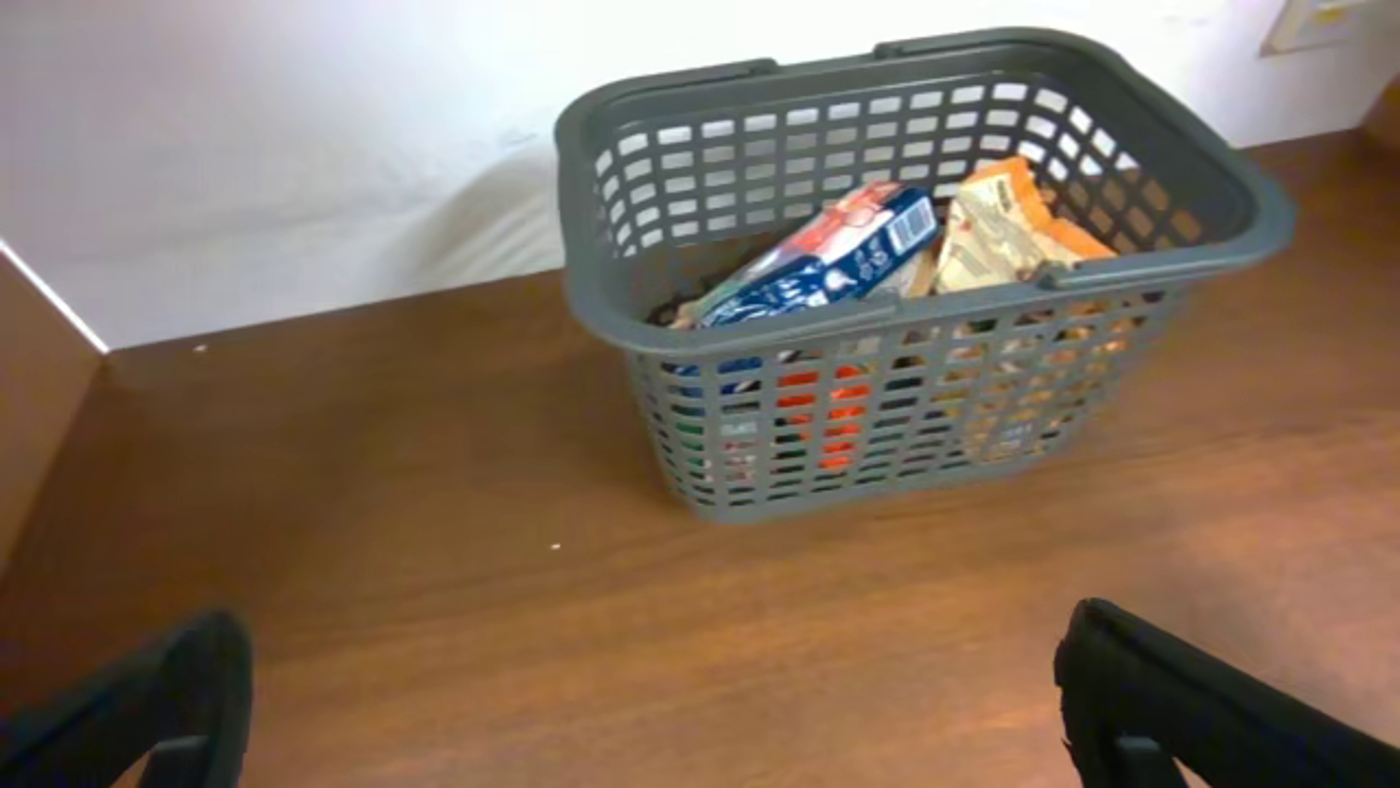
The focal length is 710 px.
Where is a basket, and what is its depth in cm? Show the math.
Position in the image: (847, 401)
Endpoints: (575, 316), (1291, 210)
Size in the image = √((1291 - 575)² + (316 - 210)²) = 724 px
Actual size ≈ 42.2 cm
Depth = focal length × actual size / size in the image = 710 × 42.2 / 724 = 41.4 cm
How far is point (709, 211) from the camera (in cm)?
63.9
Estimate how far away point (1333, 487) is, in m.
0.61
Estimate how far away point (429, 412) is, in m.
0.71
